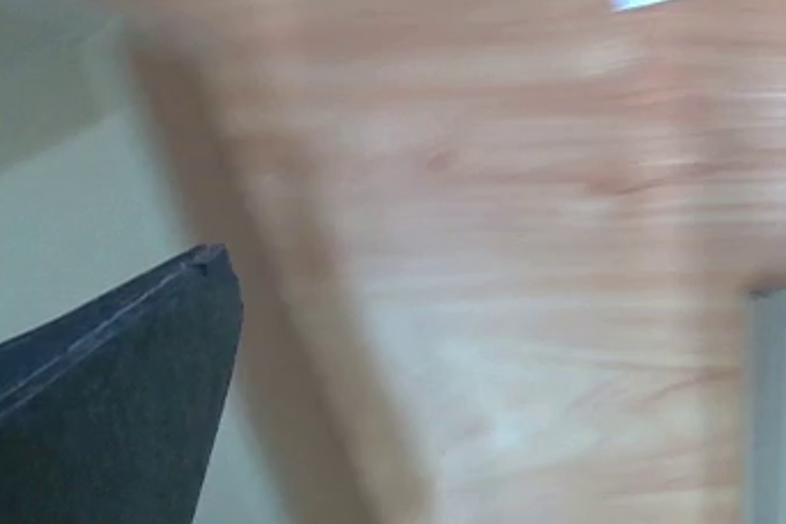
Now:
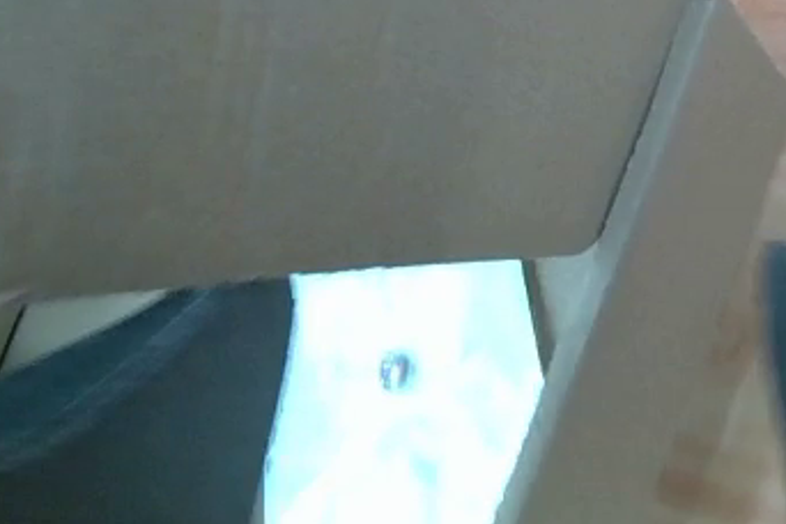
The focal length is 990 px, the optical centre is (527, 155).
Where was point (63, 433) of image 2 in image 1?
on the gripper
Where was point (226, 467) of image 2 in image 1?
on the gripper
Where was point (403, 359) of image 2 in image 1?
out of view
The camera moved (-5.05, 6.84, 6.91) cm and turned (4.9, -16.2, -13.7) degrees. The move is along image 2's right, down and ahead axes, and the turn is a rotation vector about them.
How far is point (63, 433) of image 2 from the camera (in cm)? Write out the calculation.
Match in image 1: it moves with the camera, so can't triangulate
Depth ≈ 8.1 cm
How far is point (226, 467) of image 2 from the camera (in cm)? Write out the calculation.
Match in image 1: it moves with the camera, so can't triangulate
Depth ≈ 11.9 cm
